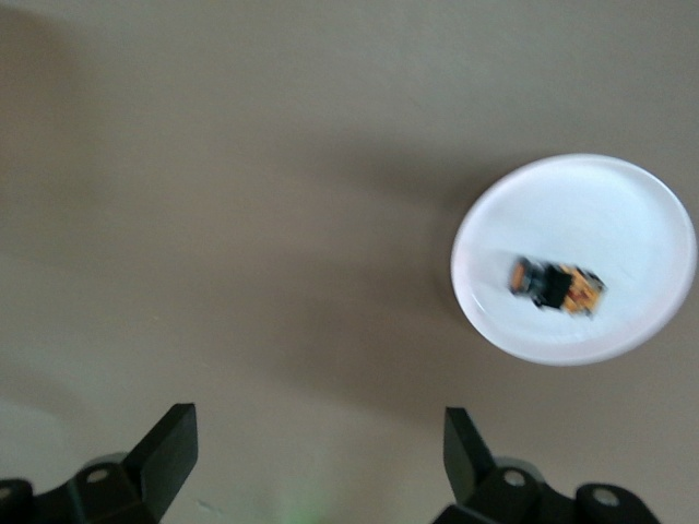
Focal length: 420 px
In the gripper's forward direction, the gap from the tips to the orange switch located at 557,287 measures 18.6cm.
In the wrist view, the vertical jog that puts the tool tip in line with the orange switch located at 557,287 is 1.8cm up.
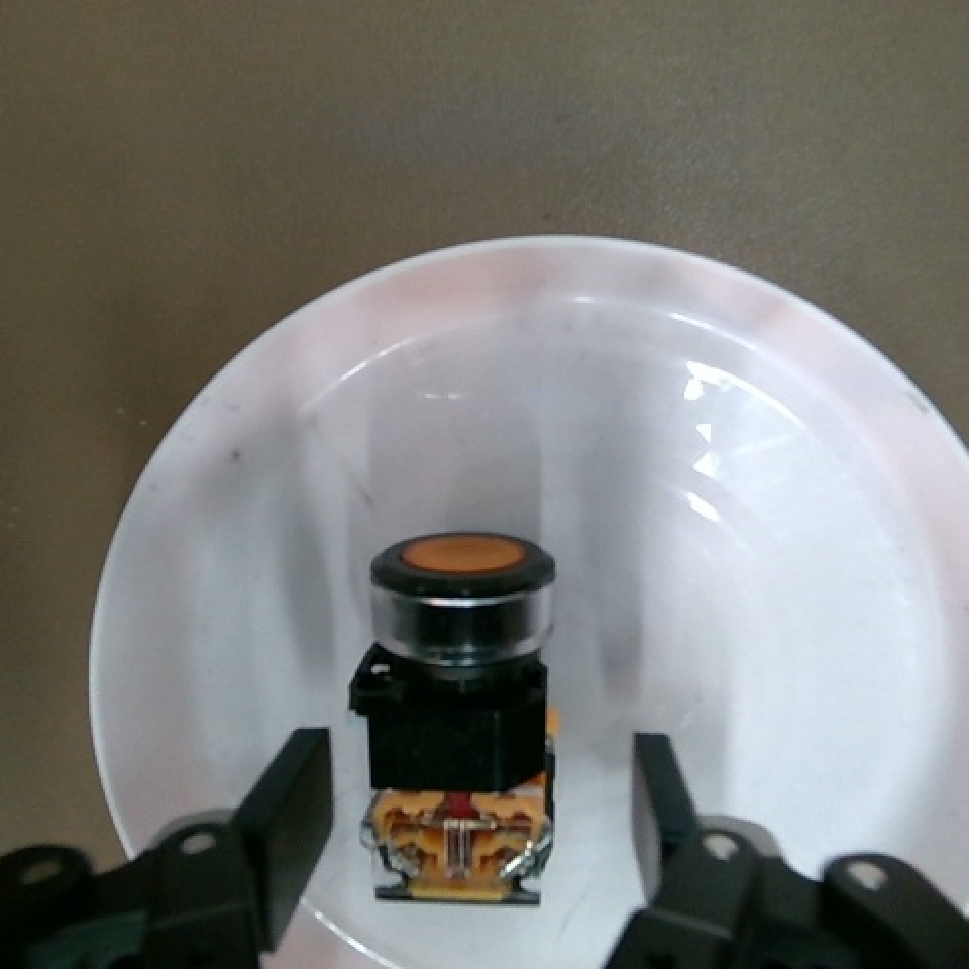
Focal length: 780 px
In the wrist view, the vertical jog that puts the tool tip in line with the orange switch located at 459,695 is 2.3cm up.
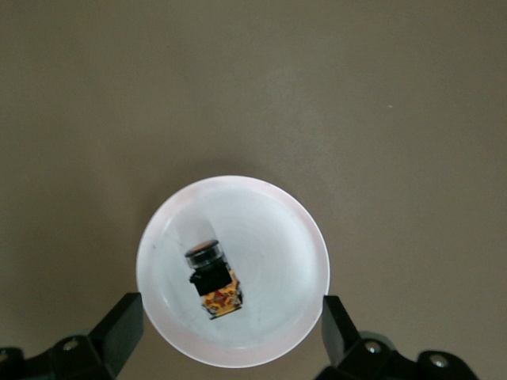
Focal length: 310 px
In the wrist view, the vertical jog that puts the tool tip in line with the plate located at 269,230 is 0.4cm up.
